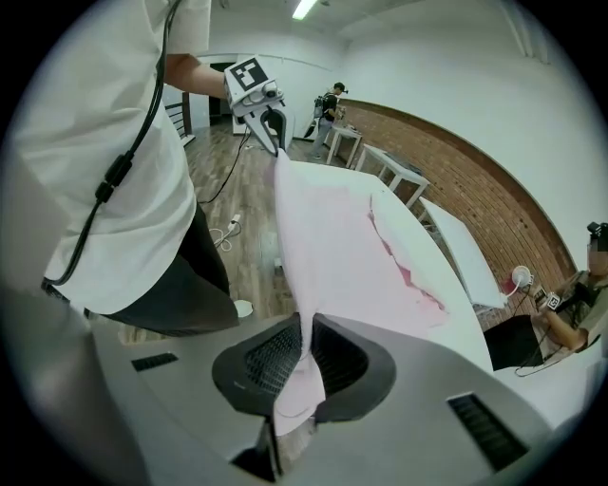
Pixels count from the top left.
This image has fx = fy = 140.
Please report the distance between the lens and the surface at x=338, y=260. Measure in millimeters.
316 millimeters
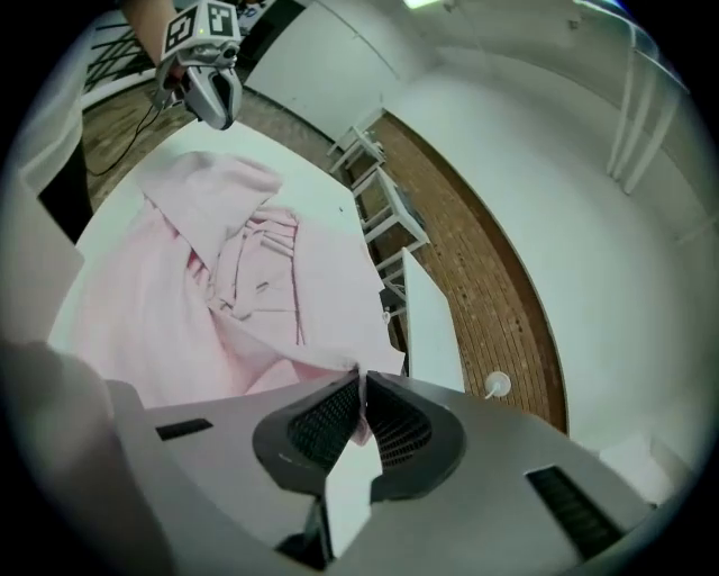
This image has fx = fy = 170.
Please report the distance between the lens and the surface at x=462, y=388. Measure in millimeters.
767 millimeters
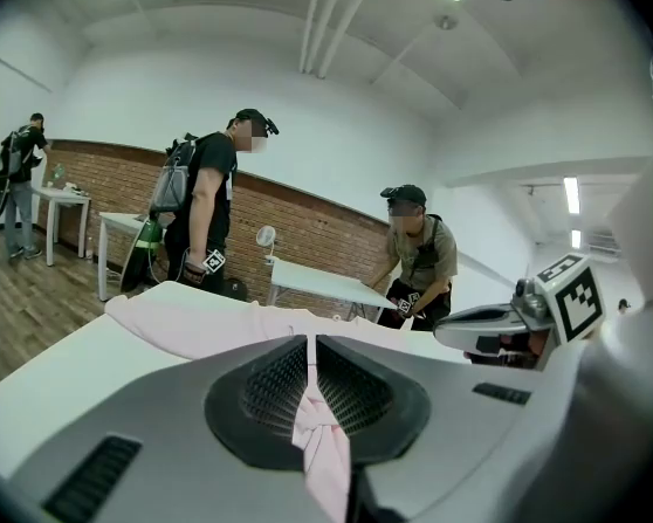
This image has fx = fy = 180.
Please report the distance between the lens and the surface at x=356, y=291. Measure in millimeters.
1152 millimeters
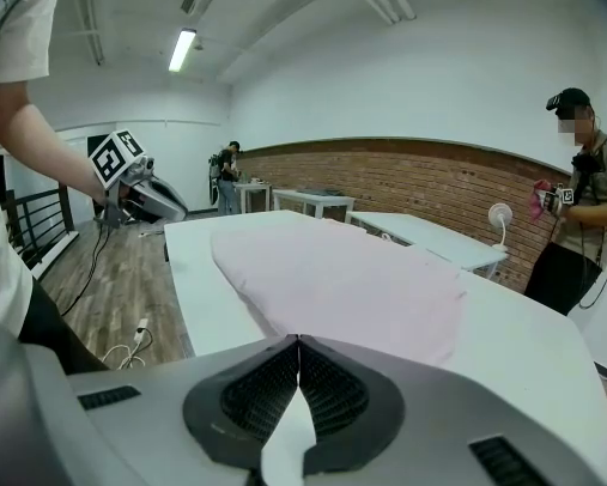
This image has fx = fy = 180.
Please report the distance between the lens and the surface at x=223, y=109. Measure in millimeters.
3476 millimeters
